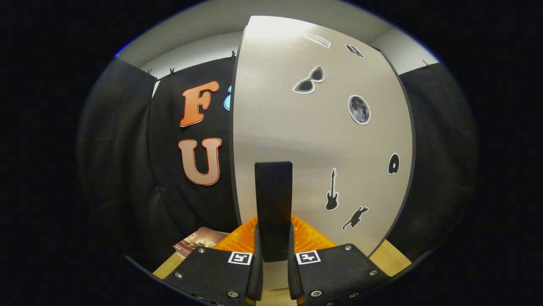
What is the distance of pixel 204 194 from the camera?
0.679m

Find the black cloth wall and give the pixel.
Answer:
[127,148]

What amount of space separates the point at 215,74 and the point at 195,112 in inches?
12.02

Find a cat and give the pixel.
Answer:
(356,217)

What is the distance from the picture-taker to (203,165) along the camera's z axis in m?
0.660

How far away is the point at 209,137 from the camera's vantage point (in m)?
0.645

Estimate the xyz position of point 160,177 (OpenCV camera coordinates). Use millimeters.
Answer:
(-722, 136, 644)

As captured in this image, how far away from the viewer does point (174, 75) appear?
2.121 feet

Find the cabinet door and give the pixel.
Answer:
(297, 127)

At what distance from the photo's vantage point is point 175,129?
65.7 centimetres

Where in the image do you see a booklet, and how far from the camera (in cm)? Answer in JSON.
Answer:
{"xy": [197, 239], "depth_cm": 44.1}

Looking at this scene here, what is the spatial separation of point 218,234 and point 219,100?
2.534 ft

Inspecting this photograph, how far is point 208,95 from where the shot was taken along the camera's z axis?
644 millimetres

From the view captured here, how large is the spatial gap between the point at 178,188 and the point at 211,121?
0.510 m

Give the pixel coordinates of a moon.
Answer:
(359,109)

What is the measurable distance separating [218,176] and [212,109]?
402 mm

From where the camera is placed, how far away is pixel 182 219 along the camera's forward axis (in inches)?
26.39

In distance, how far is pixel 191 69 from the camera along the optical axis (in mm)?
650

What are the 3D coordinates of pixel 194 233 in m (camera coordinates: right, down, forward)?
(-0.382, 0.405, 0.485)

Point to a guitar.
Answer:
(331, 196)
